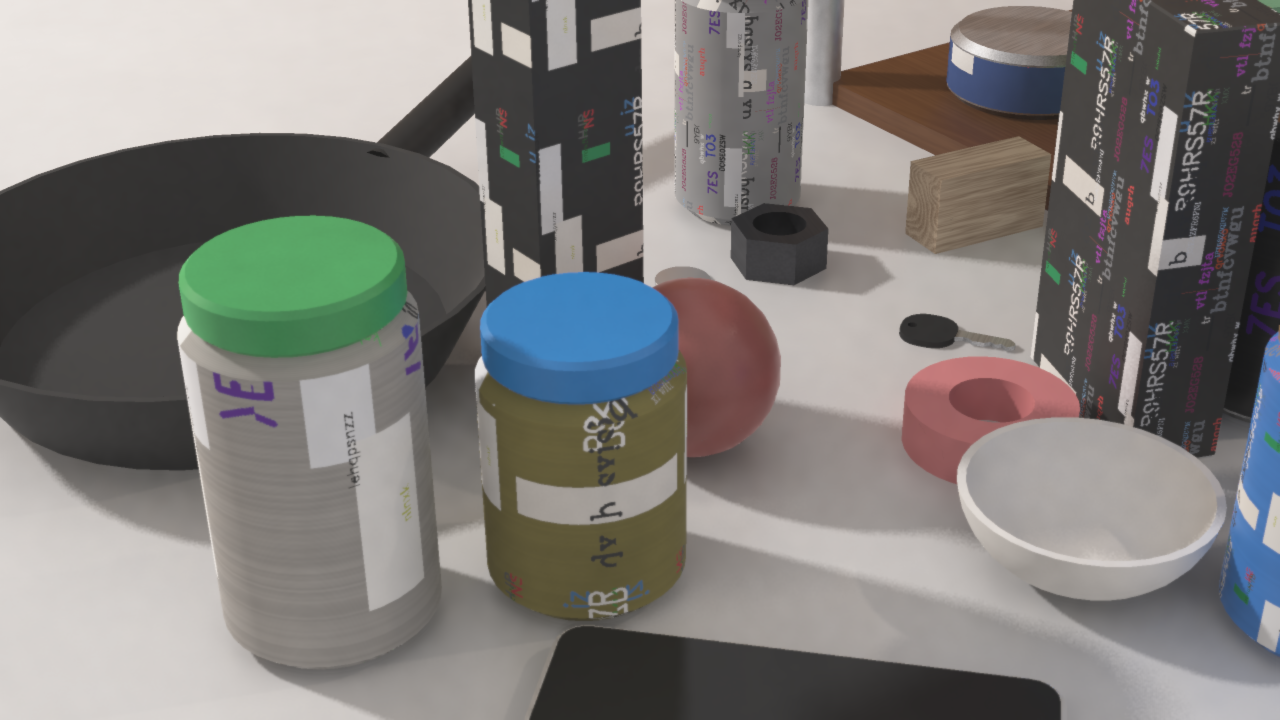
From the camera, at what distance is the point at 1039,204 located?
818mm

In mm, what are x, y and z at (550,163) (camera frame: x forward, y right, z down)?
(613, -31, -69)

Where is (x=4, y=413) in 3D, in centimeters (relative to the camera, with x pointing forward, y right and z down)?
(65.5, -23.9, 2.0)

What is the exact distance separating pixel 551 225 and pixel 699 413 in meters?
0.086

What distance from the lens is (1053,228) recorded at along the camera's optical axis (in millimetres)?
682

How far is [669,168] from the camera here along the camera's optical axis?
0.887 metres

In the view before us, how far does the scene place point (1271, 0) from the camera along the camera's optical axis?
77.5 centimetres

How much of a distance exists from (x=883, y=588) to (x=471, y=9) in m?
0.246

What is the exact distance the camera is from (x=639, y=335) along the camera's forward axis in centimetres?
53.7

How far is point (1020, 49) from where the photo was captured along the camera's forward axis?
0.895 metres

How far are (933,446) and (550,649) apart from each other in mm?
173

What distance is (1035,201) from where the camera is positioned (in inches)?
32.12

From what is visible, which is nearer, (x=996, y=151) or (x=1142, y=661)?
(x=1142, y=661)

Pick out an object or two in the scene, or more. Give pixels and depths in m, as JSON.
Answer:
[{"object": "jar", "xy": [311, 438], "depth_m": 0.505}, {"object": "block", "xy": [977, 194], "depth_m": 0.797}]

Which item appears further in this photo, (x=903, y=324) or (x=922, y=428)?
(x=903, y=324)

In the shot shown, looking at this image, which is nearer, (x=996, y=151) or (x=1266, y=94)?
(x=1266, y=94)

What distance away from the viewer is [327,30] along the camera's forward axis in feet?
3.511

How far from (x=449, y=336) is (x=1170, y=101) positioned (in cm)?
28.0
